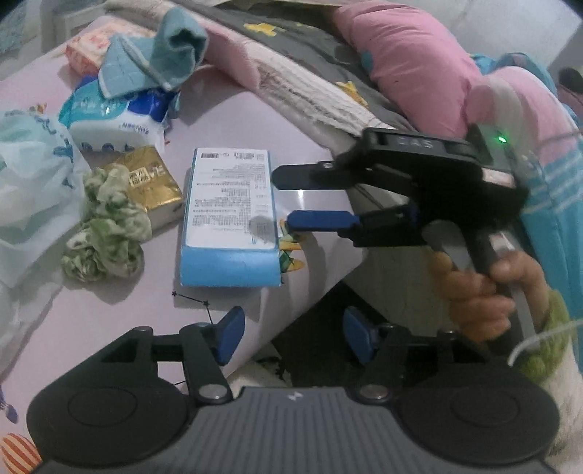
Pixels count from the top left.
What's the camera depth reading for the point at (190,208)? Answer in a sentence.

In camera coordinates, the point at (190,208) has a depth of 179 mm.

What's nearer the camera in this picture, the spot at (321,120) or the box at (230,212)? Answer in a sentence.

Weighing the spot at (321,120) against the box at (230,212) for camera distance, the nearer is the box.

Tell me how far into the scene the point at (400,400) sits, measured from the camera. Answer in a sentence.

The camera is separated from the point at (400,400) by 56 mm.

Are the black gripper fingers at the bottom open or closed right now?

open, holding nothing

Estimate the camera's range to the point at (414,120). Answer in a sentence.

The camera is separated from the point at (414,120) by 367 mm.

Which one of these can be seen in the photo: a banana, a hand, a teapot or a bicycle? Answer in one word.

hand

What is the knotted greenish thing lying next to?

It is next to a small yellowish-brown box.

